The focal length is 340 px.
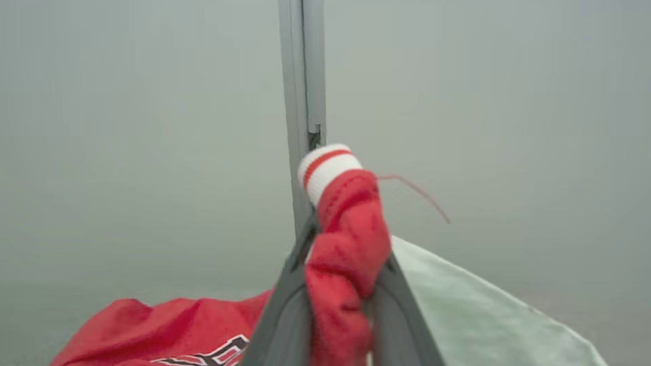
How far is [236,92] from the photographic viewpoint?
1.901 feet

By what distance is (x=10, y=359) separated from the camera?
29.5 cm

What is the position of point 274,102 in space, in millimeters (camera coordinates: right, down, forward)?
(-85, -135, 578)

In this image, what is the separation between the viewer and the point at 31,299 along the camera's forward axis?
15.57 inches

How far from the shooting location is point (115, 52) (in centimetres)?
58.0

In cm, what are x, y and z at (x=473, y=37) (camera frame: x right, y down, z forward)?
(22.3, -21.9, 50.3)

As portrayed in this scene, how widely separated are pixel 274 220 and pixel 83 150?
37.8 cm

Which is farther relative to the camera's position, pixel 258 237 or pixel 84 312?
pixel 258 237

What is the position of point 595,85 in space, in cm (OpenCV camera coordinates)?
(42.0, -15.3, 49.6)

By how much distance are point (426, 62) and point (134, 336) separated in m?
0.51

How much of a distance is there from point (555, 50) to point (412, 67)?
0.22m

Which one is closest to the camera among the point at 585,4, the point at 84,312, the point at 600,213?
the point at 84,312

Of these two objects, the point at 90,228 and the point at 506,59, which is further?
the point at 90,228

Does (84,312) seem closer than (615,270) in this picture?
Yes

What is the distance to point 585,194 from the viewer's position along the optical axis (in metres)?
0.55

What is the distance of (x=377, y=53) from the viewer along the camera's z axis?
53.0cm

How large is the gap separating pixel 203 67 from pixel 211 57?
0.02m

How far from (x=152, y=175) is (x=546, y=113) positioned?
2.294 ft

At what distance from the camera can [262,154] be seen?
61.1cm

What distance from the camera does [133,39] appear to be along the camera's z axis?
57.0 centimetres

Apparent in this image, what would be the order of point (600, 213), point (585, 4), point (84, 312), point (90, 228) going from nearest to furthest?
point (84, 312) < point (585, 4) < point (600, 213) < point (90, 228)

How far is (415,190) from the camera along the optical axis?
597 millimetres

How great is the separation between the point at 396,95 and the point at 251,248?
0.41 meters
